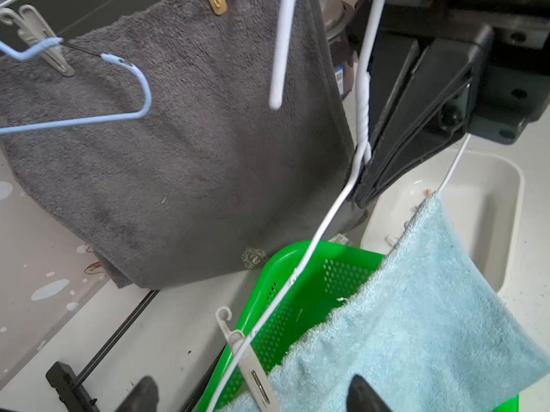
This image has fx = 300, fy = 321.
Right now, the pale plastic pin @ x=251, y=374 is 112 mm from the gripper tips.
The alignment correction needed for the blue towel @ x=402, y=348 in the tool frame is 129 mm to the right and 120 mm down.
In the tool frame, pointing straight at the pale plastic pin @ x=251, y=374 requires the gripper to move down.
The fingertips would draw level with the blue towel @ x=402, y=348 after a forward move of 117 mm.
